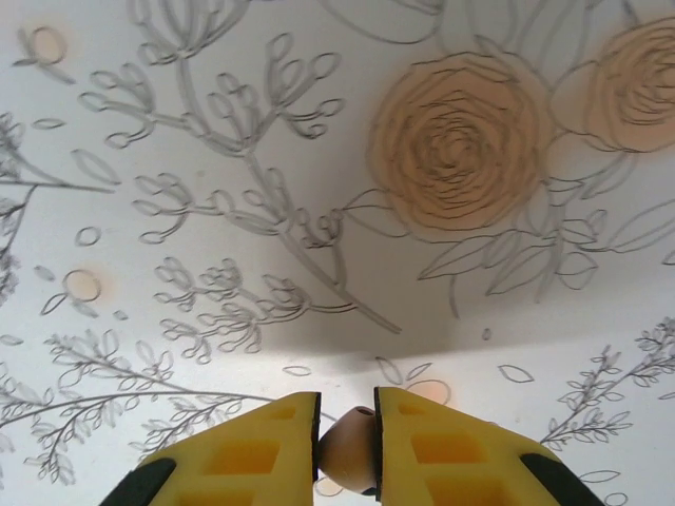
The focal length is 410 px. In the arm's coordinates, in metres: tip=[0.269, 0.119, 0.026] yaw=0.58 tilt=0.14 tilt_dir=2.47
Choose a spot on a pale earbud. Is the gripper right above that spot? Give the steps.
Pale earbud: at (344, 453)
Spot straight below the gripper: (345, 409)
Offset right in the image: about -0.001 m
Offset up in the image: about -0.007 m
Image right, in the arm's axes = (cos(yaw), sin(yaw)) = (cos(0.58), sin(0.58)) = (0.836, 0.548)
Image up, in the arm's axes = (-sin(yaw), cos(yaw)) = (-0.548, 0.836)
Move = offset right * image right + offset up * image up = -0.001 * (0.836, 0.548) + (-0.007) * (-0.548, 0.836) = (0.003, -0.006) m
Goal = tip + move = (0.269, 0.119) + (0.003, -0.006) = (0.272, 0.113) m
Distance to move = sqrt(0.003^2 + (-0.006)^2) = 0.007 m
Lined up (within 0.02 m)? 0.007 < 0.02, so yes
